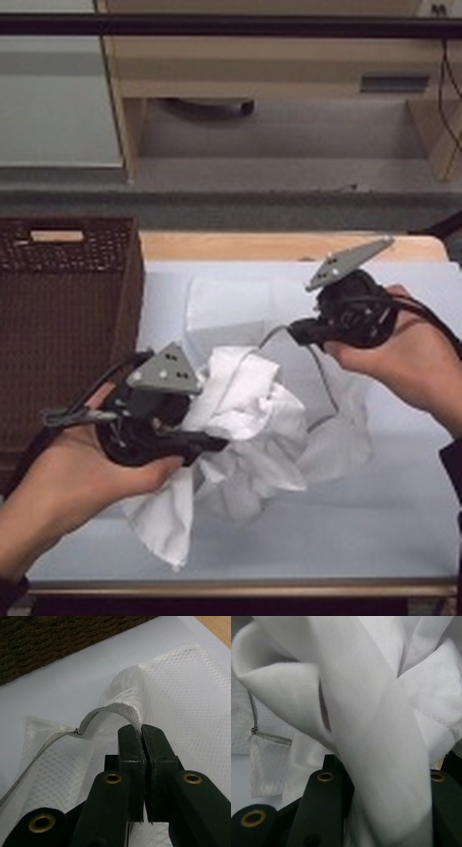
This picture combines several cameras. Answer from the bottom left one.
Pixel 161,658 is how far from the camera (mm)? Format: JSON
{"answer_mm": 333}
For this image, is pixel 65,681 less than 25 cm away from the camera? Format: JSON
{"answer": false}
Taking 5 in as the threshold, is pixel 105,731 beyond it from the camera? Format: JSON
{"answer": true}
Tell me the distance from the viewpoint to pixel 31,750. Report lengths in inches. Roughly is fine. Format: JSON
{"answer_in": 11}
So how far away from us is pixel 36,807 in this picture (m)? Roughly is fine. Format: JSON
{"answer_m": 0.24}
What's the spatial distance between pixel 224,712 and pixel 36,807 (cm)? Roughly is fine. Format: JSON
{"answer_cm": 26}
